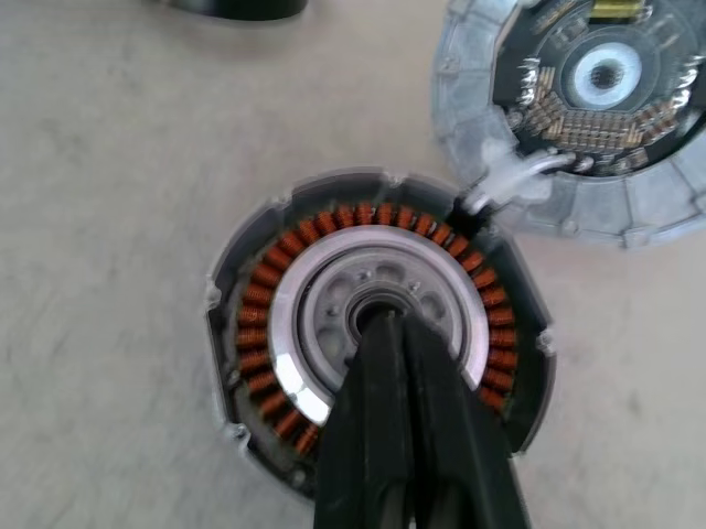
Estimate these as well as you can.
**Question:** Calculate the distance from the spot at (523, 45) to the spot at (579, 126). In inches, please. Format: JSON
**Answer:** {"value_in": 1.1}

**Question:** how far away is the spot at (489, 38) from the camera in this shot
In inches, please. Format: JSON
**Answer:** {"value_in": 4.9}

**Question:** Measure the straight-line distance from the spot at (469, 203) to the spot at (429, 358). In inches, please. Format: JSON
**Answer:** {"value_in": 2.6}

**Question:** Looking at this photo, what's the depth of the spot at (579, 126), in inches? Format: JSON
**Answer:** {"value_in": 4.8}

**Question:** How far is the spot at (469, 203) from where the picture was taken, in inches? Format: JSON
**Answer:** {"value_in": 5.1}

**Question:** The spot at (178, 408) closer than 8.6 inches to the lens? Format: JSON
**Answer:** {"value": true}

**Question:** From where this photo was taken, how far away is the spot at (429, 358), in inches? Format: JSON
**Answer:** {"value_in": 3.0}

